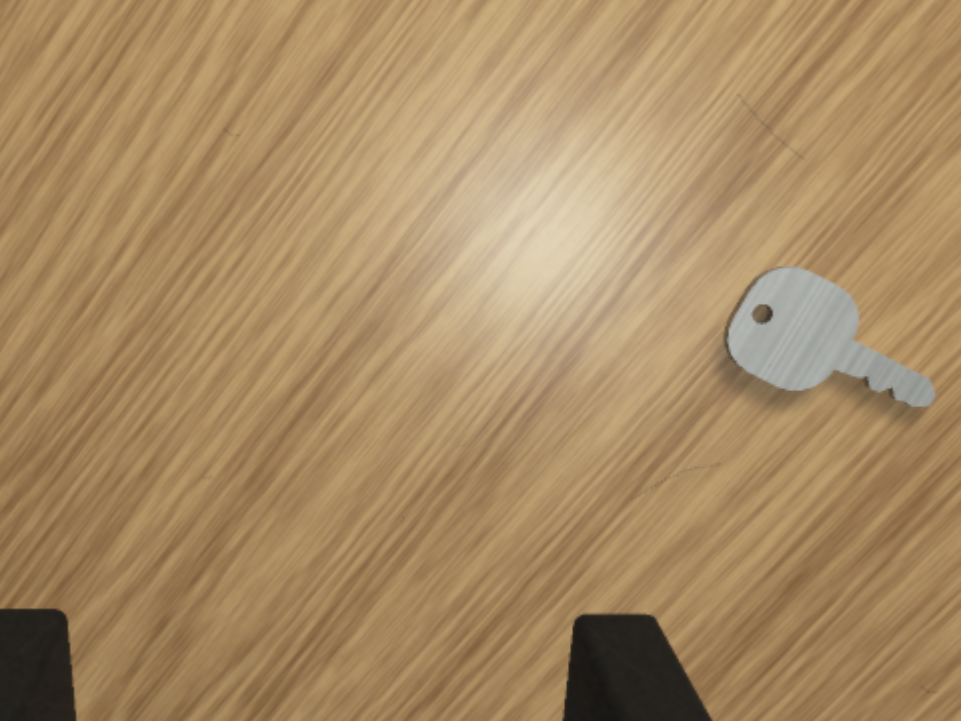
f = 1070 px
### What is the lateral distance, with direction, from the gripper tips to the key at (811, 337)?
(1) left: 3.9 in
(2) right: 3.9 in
2

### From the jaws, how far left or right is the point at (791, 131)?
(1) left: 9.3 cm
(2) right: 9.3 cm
2

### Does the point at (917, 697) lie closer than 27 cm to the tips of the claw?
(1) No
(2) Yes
2

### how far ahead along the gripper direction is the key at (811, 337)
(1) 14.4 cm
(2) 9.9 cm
2

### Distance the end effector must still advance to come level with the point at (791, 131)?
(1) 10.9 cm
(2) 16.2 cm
1

